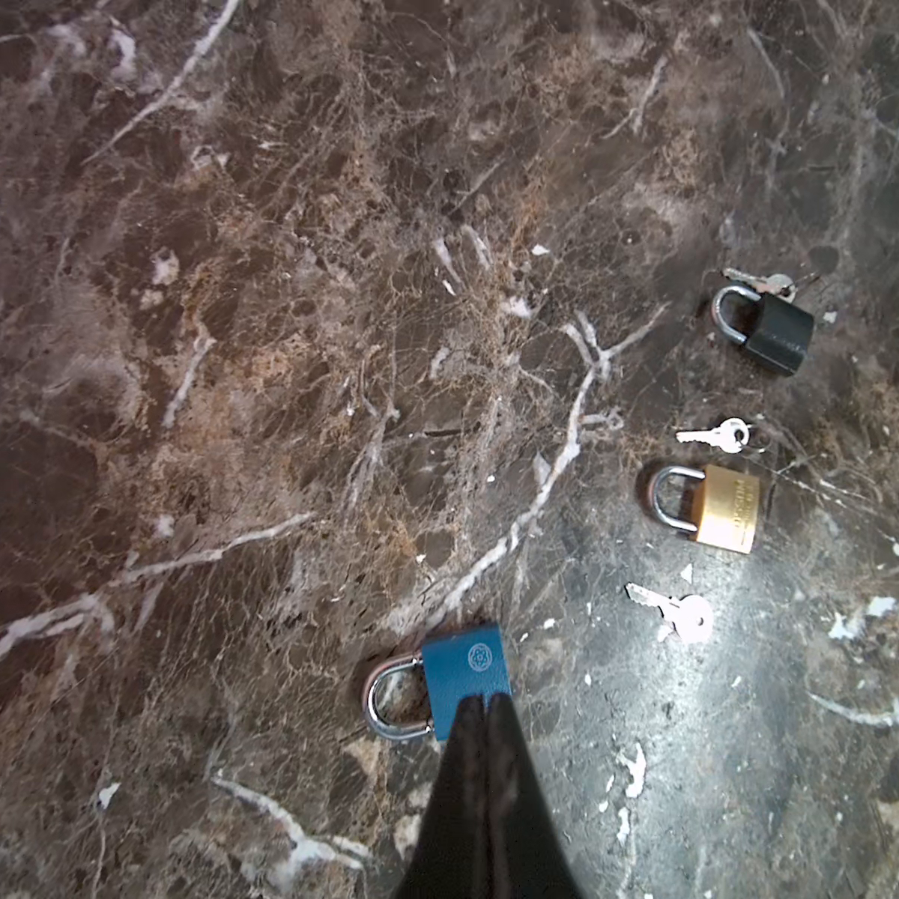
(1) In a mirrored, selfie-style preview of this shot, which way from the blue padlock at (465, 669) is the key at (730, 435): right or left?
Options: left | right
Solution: left
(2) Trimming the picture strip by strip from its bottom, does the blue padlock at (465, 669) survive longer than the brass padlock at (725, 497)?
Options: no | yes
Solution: no
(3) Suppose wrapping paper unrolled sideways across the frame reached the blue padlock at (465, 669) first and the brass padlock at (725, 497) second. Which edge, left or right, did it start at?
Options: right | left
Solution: left
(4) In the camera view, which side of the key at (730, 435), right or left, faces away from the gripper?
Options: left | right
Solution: right
